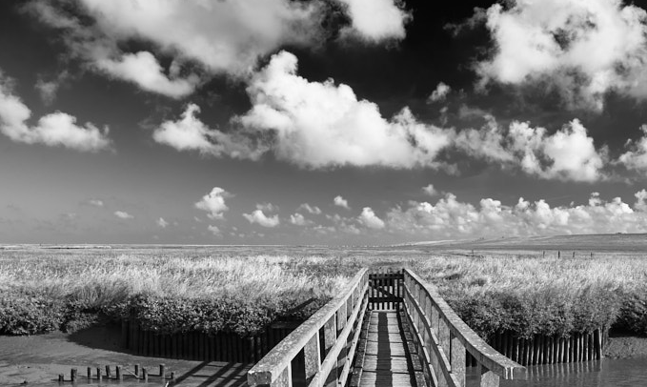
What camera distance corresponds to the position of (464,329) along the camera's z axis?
5184mm

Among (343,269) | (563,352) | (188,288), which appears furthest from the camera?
(343,269)

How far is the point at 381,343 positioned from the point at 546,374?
18.9 feet

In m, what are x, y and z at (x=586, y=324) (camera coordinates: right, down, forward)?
(8.18, 4.09, 16.48)

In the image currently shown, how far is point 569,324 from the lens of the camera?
53.2 ft

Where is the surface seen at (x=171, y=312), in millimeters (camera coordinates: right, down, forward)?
(-4612, 3719, 17961)

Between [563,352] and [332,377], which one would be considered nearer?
[332,377]

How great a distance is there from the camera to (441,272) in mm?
29517

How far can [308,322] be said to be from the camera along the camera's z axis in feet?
17.8

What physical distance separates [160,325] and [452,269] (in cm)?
1758

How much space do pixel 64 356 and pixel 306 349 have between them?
50.0 feet

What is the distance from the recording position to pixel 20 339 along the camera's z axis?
19184 mm

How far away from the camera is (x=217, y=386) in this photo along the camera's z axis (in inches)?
555

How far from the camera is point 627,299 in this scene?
1791 cm

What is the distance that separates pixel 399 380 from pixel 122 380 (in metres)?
8.52

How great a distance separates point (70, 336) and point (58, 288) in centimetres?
274

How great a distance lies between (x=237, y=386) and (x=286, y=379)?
416 inches

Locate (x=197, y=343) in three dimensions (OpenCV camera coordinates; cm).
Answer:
(-376, 464, 1761)

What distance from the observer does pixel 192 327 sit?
698 inches

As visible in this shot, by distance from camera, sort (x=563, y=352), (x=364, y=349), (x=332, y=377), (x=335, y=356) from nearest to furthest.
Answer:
(x=335, y=356), (x=332, y=377), (x=364, y=349), (x=563, y=352)

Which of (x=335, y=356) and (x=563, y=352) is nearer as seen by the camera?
(x=335, y=356)

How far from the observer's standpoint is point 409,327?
14.1 m

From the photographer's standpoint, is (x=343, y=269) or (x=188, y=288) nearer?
(x=188, y=288)
